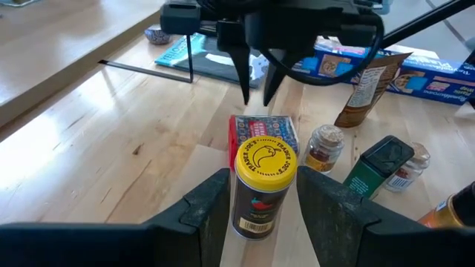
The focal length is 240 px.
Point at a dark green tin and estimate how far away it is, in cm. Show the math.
Position in the image: (375, 170)
Endpoints: (364, 152), (388, 176)
Size in pixels = sqrt((388 - 364)^2 + (176 - 152)^2) = 34 px
True size: about 3.1 cm
Distance = focal length * true size / size in pixels = 240 * 3.1 / 34 = 21.9 cm
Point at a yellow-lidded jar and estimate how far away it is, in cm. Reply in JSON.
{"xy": [261, 185], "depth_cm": 17.8}
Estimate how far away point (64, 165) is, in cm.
30.0
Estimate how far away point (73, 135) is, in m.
0.336
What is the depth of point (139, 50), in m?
0.519
